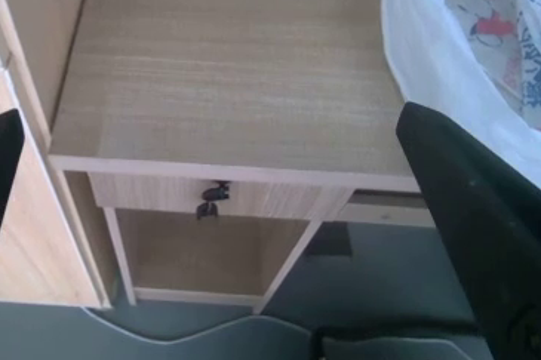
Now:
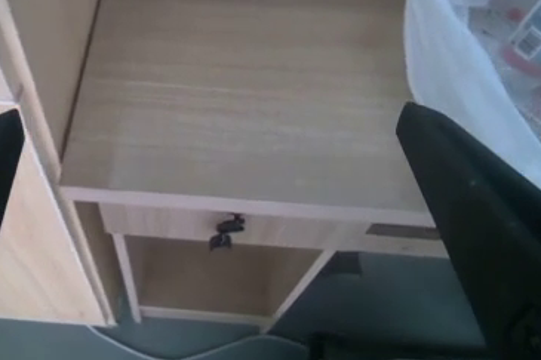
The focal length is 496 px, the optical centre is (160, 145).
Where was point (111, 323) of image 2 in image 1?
[107, 306]
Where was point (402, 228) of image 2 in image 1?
[385, 195]
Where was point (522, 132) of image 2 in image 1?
[489, 92]
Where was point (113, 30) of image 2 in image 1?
[101, 8]
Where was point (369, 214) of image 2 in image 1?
[352, 179]
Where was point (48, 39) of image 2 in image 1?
[35, 9]
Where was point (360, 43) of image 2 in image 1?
[341, 18]
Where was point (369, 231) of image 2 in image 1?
[354, 199]
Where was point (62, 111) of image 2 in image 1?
[52, 84]
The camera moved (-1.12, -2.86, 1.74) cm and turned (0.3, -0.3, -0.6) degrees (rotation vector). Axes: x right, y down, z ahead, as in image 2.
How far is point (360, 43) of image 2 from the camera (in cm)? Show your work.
Match in image 1: (341, 18)
Lens distortion: small
With the camera's turn undone = (341, 18) rotated by (-0.3, 0.3, 0.6) degrees = (345, 22)
Shift in y = 22 - 43 = -21 px
Pixels from centre = 22 - 145 = -123 px
Depth = (focal length * move down - pixels from centre * move ahead) / shift = (496 * (-2.86) - (-123) * 1.74) / (-21) = (-1418.56 - (-214.02)) / (-21) = -1204.54 / (-21) = 57.4 cm
